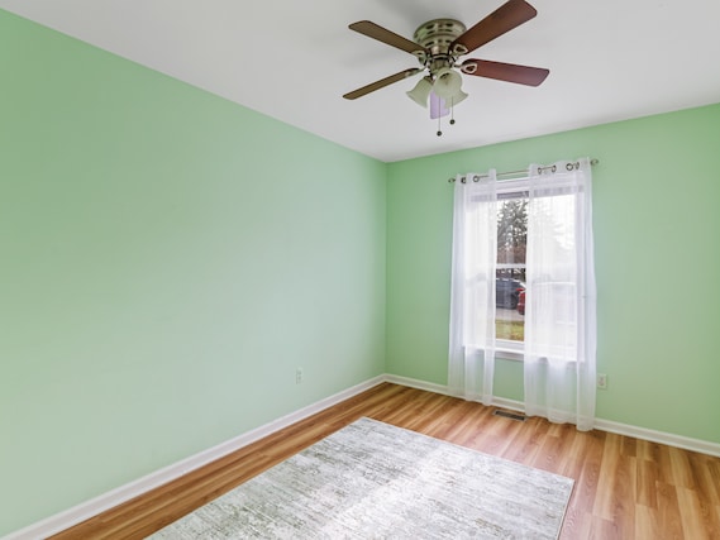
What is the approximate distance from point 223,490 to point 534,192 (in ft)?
10.8

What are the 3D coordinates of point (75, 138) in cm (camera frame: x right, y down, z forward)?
(-151, -70, 200)

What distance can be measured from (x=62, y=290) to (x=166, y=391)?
2.77ft

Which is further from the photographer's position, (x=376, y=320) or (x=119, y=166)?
(x=376, y=320)

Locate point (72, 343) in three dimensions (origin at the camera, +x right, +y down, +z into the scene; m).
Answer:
(-1.52, 0.39, 2.00)

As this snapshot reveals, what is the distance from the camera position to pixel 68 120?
198 centimetres

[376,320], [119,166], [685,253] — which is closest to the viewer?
[119,166]

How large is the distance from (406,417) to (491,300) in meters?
1.37

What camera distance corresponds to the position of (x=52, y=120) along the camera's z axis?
6.32 ft

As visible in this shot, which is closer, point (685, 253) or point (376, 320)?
point (685, 253)

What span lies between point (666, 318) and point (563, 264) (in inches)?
32.1

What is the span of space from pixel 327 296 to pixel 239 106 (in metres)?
1.77

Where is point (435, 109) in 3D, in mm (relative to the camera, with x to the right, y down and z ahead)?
(572, -1203, 2707)

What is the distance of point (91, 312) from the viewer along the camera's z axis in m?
2.07

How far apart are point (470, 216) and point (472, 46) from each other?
83.2 inches

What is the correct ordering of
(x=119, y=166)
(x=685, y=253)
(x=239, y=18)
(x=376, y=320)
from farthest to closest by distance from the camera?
(x=376, y=320)
(x=685, y=253)
(x=119, y=166)
(x=239, y=18)

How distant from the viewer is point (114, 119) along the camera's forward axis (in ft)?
7.01

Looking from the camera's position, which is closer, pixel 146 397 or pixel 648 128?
pixel 146 397

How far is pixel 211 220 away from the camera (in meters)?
2.61

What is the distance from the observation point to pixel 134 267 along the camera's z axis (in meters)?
2.23

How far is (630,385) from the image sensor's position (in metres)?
2.85

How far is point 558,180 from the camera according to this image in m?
3.11

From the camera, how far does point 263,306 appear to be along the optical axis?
9.74 feet
